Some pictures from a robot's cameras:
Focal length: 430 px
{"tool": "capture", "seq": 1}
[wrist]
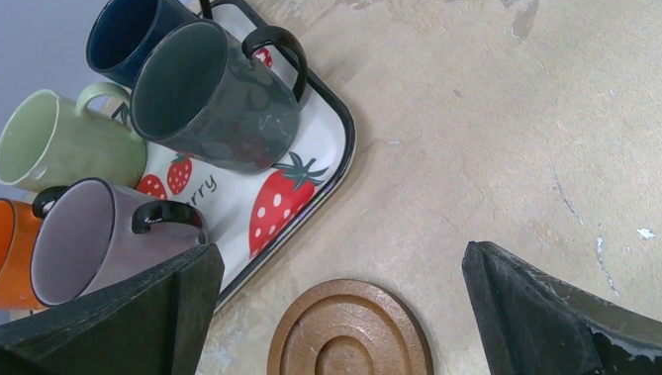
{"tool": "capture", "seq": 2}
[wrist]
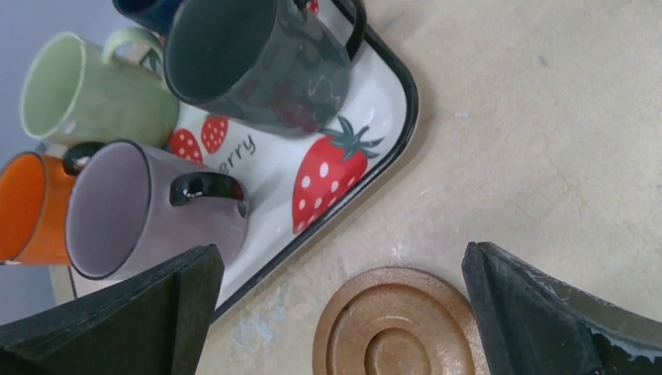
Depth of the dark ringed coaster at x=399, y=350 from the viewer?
The image puts the dark ringed coaster at x=399, y=350 at a depth of 0.241 metres.
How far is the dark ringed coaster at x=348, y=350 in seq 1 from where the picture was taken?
The depth of the dark ringed coaster at x=348, y=350 in seq 1 is 0.261 metres.
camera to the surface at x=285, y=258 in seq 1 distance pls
In camera coordinates, the surface at x=285, y=258 in seq 1 has a depth of 0.313 metres.
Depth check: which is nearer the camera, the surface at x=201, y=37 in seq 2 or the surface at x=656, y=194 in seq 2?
Comparing the surface at x=201, y=37 in seq 2 with the surface at x=656, y=194 in seq 2, the nearer to the camera is the surface at x=656, y=194 in seq 2.
